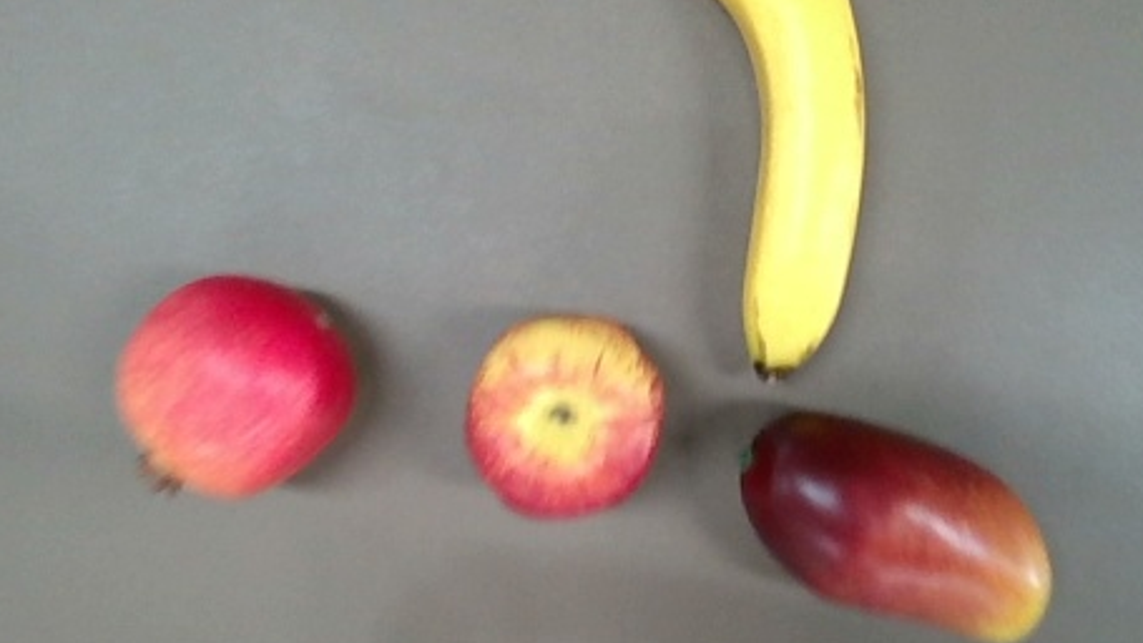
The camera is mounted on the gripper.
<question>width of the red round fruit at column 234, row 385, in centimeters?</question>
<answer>7.8 cm or so.</answer>
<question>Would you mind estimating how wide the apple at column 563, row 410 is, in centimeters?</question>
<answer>About 6.4 cm across.</answer>
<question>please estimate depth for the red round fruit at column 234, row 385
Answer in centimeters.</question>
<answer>Maybe 32.3 cm.</answer>
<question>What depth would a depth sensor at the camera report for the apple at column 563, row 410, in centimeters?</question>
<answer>32.2 cm, roughly.</answer>
